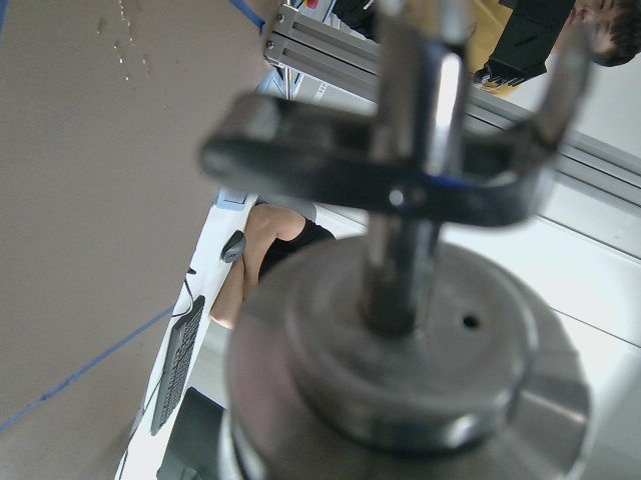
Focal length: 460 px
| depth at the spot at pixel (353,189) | 10.2 cm |
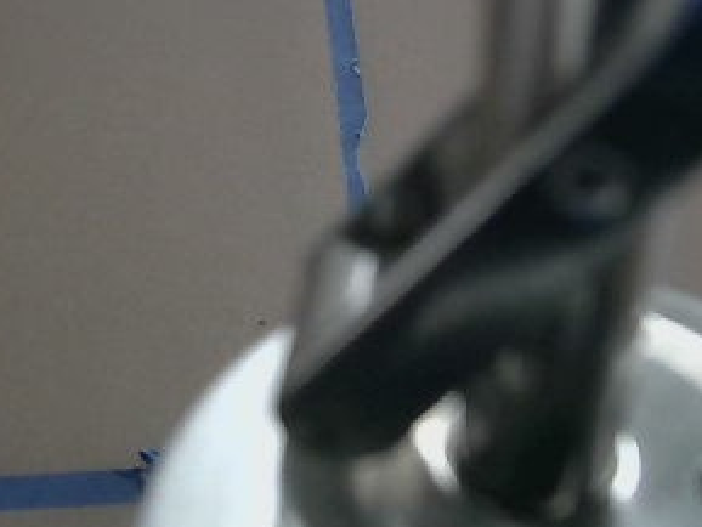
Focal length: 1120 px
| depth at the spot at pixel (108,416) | 29.1 cm |
